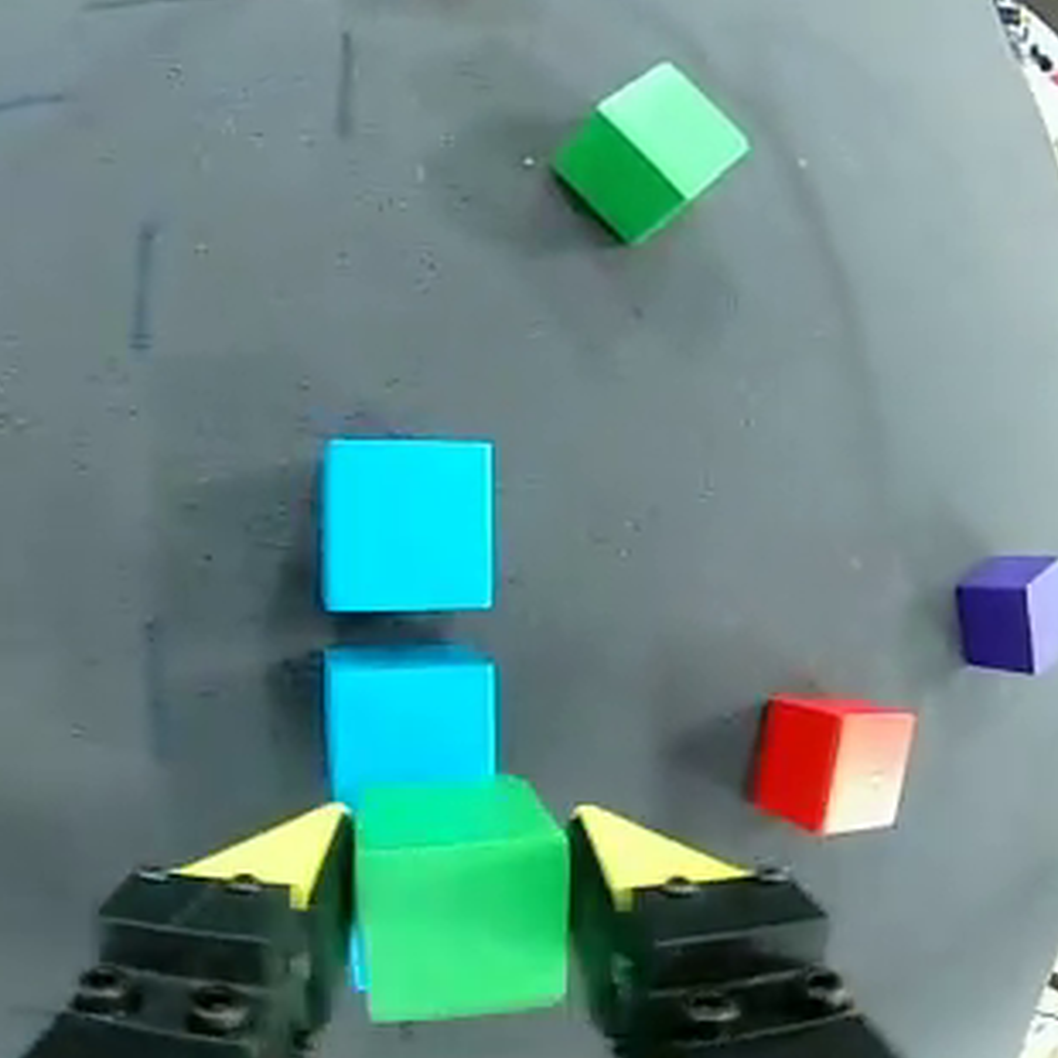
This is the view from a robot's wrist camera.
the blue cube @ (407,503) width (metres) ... 0.030
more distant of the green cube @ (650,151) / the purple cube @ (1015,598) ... purple cube
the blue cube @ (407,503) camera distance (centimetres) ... 12.6
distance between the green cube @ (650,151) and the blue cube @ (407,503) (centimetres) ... 9.5
